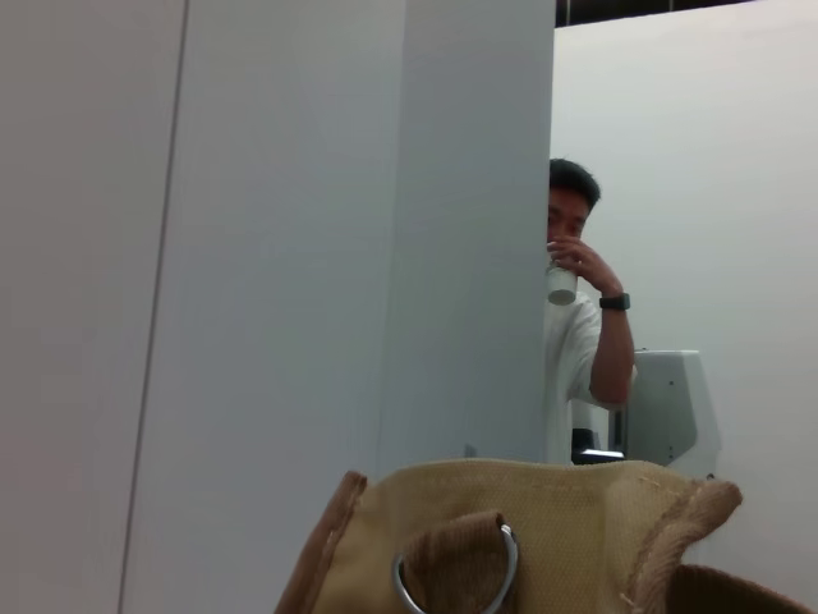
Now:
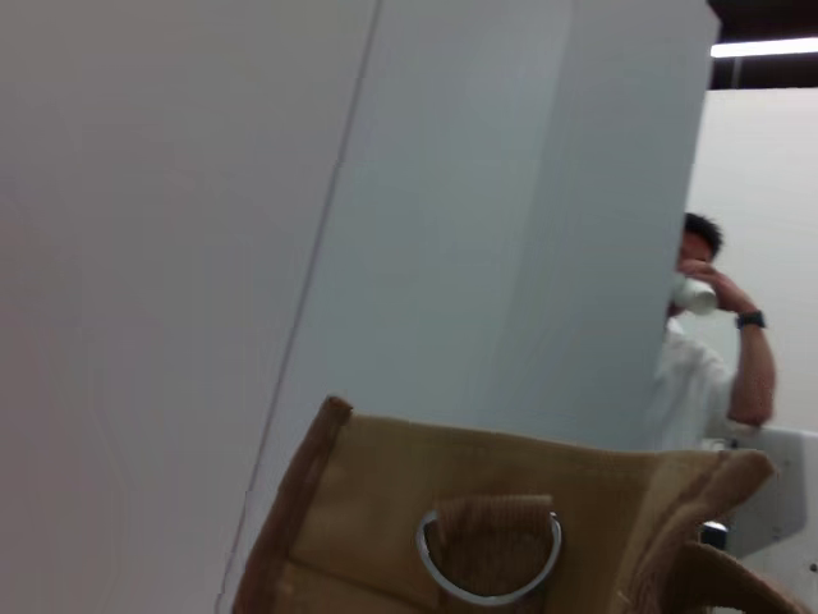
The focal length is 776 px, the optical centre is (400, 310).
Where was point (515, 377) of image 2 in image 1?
[407, 360]
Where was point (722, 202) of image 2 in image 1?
[574, 138]
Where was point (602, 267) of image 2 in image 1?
[477, 228]
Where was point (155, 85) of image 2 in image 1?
out of view
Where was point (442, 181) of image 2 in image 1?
[295, 161]
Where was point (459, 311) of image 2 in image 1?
[337, 302]
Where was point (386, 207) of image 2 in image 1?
[235, 201]
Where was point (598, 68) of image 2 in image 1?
[442, 16]
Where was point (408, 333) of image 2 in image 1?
[284, 337]
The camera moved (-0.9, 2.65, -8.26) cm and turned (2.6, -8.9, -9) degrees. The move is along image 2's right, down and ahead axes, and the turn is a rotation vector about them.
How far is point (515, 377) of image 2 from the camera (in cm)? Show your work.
Match in image 1: (407, 360)
Lens distortion: small
With the camera's turn undone = (407, 360) rotated by (-2.6, 8.9, 9) degrees = (518, 406)
Disparity in y = 406 - 377 = 29 px
Pixels from centre = 406 - 310 = 96 px
Depth = (focal length × move down - pixels from centre × move ahead) / disparity = (776 × 2.65 - 96 × (-8.26)) / 29 = (2056.4 - (-792.96)) / 29 = 2849.36 / 29 = 98.3 cm
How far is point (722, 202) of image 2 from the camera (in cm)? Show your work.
Match in image 1: (574, 138)
Lens distortion: small
With the camera's turn undone = (574, 138) rotated by (-2.6, 8.9, 9) degrees = (727, 207)
Disparity in x = 727 - 722 = 5 px, too small to triangulate
Estimated depth ≈ 271.6 cm
